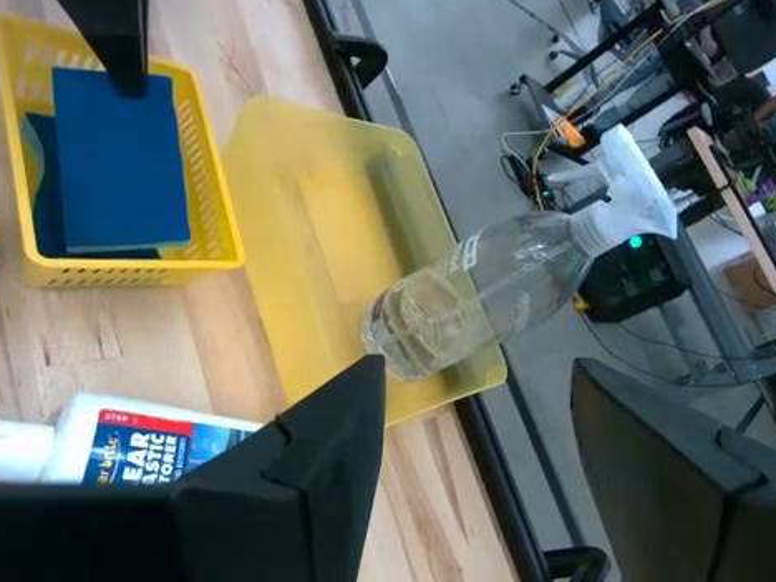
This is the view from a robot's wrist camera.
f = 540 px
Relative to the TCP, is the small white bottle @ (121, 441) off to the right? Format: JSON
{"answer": false}
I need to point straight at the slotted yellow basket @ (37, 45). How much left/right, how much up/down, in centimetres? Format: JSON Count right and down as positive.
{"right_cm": -23.5, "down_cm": -7.7}
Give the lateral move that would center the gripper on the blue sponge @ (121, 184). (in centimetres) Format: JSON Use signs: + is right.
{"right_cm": -18.9}
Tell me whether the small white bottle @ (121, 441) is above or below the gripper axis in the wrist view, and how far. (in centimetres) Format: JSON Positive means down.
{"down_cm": 11.0}
